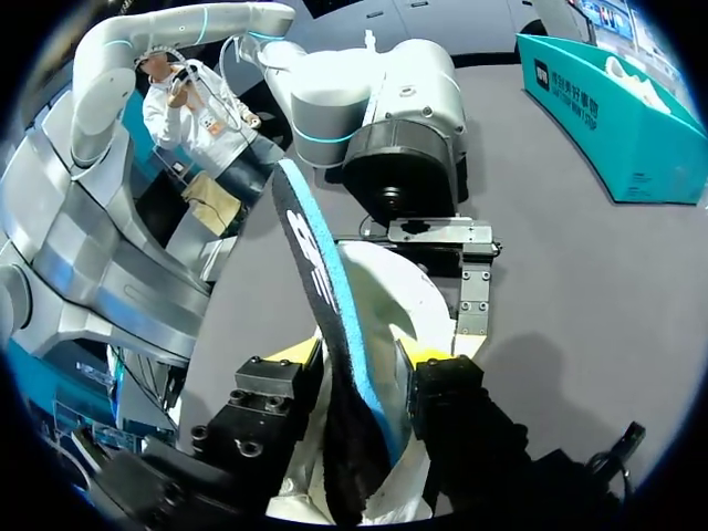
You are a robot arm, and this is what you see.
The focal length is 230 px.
What is the Euclidean distance between the point at (280, 329) and the point at (235, 402)? Report lengths in cm.
roughly 20.0 cm

Which one is closer up, the point at (399, 201) or the point at (219, 283)?
the point at (399, 201)

Depth reading at the point at (478, 334)? Report lengths in cm.
roughly 12.6 cm

Check: the point at (280, 329) nearer than 10 cm to camera? Reply YES or NO.
NO

Figure out whether the point at (235, 402) or the point at (230, 113) is nearer the camera.
the point at (235, 402)

What distance separates the point at (230, 113) from the point at (164, 323)? Report lengths in cm.
roughly 96.9 cm

Is the point at (164, 323) nearer than 26 cm to the camera or not? Reply YES or NO.
NO

